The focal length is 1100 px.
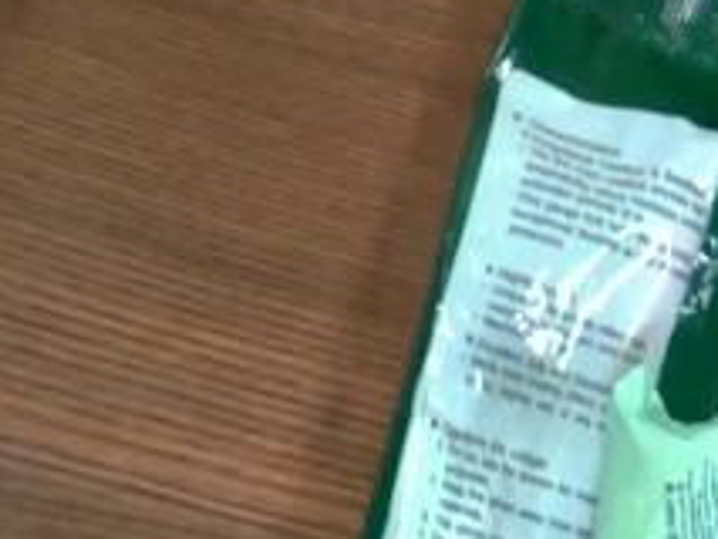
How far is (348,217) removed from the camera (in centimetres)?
24.0

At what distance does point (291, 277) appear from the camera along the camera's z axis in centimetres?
23.5

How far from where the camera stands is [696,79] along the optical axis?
24.9cm

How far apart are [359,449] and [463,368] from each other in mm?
29

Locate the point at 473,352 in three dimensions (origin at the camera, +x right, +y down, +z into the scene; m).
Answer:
(0.022, 0.017, 0.226)

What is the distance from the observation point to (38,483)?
0.22 metres

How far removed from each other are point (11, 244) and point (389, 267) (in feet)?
0.27

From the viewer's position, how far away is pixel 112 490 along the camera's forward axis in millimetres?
220

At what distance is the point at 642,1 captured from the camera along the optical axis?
249 millimetres

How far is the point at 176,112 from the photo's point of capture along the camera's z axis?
23.3 centimetres

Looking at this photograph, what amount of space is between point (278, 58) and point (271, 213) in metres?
0.04

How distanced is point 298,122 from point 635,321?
0.08m

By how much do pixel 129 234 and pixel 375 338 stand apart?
2.25 inches

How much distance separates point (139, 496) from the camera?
22.1 cm

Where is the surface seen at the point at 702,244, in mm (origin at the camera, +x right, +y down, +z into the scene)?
(72, -6, 240)

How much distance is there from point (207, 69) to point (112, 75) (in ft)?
0.07

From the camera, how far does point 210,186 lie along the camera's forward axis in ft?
0.76

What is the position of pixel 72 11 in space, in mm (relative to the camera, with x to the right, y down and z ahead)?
(-62, -56, 230)
